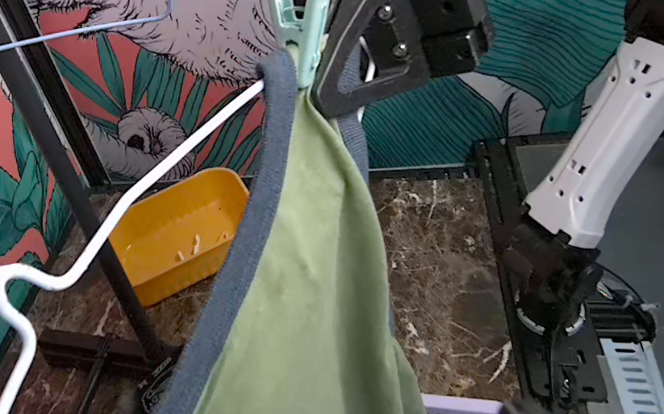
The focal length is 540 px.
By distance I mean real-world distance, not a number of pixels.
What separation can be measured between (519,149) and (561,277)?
0.356 metres

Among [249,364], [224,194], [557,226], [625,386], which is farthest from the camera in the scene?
[224,194]

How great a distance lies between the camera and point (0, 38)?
1.328 ft

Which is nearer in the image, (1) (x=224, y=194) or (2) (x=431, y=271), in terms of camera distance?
(2) (x=431, y=271)

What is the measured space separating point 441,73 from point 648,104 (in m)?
0.327

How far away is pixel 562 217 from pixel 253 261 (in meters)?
0.463

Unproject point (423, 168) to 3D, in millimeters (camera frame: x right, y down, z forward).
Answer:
(152, -71, 1015)

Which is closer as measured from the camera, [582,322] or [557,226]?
[557,226]

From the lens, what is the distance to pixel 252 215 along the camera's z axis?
0.723 feet

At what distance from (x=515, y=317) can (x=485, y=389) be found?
99 mm

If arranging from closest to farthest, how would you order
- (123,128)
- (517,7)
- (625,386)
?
(625,386), (517,7), (123,128)

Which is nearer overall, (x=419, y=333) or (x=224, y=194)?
(x=419, y=333)

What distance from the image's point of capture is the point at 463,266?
809mm

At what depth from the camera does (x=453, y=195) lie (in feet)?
2.954

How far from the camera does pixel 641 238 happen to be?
80.2cm

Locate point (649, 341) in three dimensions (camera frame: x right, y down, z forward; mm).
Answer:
(337, 129, 712)

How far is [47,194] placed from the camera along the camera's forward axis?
3.023 ft

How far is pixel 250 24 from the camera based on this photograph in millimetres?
832

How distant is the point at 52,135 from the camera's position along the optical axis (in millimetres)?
479

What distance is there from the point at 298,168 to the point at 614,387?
0.571 meters

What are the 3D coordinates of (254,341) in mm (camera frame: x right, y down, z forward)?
(-33, 49, 222)

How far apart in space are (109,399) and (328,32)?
2.075ft

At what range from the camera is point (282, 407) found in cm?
24.5
